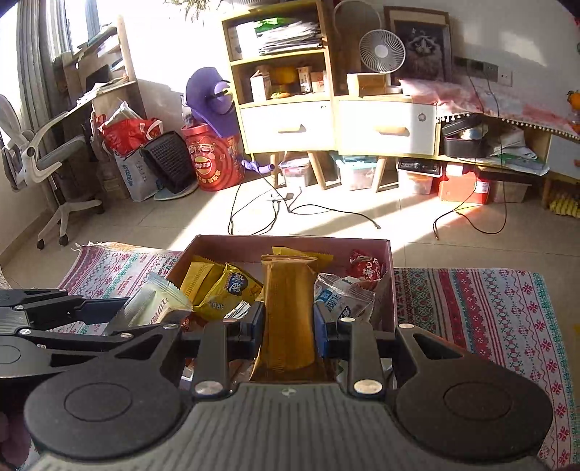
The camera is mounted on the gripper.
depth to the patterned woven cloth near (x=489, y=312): 23.6 centimeters
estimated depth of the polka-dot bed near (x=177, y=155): polka-dot bed not visible
